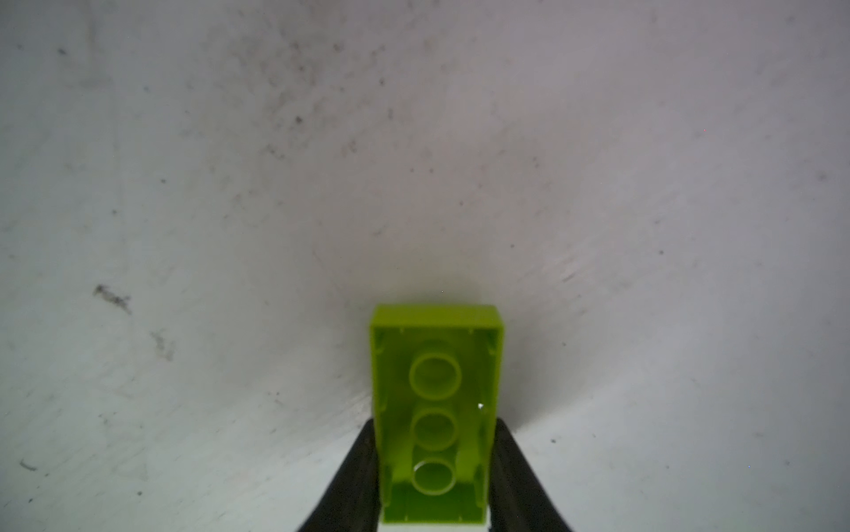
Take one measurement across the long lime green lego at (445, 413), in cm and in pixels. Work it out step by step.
Real size ≈ 3.1 cm
Opposite edges: (374, 413), (495, 414)
Apparent size = √((495 - 374)² + (414 - 413)²) = 121 px
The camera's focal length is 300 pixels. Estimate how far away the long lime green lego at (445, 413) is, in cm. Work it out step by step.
Distance = focal length × real size / apparent size = 300 × 3.1 / 121 = 7.7 cm
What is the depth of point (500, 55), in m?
0.068
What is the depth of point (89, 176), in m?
0.075
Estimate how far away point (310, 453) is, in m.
0.102
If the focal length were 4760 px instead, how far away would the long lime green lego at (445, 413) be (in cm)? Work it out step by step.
Distance = focal length × real size / apparent size = 4760 × 3.1 / 121 = 122.0 cm
